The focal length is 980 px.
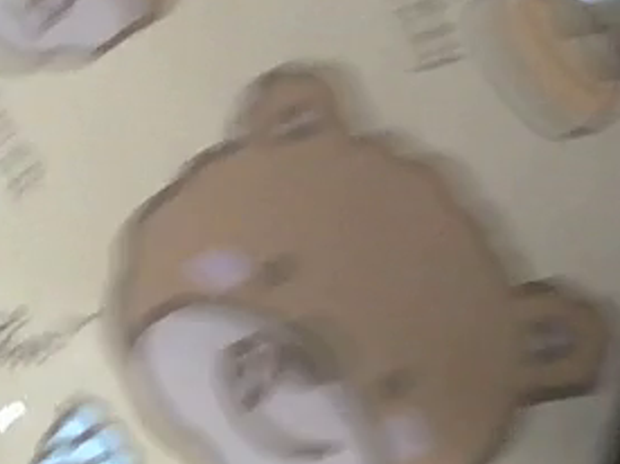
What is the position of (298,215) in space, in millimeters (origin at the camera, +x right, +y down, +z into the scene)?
(-1, -3, 181)

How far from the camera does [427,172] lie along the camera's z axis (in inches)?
6.92

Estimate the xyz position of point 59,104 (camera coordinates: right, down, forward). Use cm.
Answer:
(-4.7, -2.5, 19.5)

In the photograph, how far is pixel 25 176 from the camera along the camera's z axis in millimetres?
195

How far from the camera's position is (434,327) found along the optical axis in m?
0.173

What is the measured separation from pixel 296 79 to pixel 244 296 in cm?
4.1

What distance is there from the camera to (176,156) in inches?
7.40

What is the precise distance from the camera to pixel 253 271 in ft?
0.596

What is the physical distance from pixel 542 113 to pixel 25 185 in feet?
0.322

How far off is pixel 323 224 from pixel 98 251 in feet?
0.139

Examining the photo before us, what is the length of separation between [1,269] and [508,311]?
94mm

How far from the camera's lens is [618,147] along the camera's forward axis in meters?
0.168

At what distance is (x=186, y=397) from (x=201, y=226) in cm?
3.1

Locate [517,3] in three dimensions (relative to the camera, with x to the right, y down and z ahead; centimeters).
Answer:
(3.8, -4.2, 17.6)

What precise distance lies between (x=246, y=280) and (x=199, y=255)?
0.010 meters

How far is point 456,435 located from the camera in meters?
0.172

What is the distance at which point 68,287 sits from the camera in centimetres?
19.0

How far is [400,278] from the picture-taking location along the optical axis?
0.175m
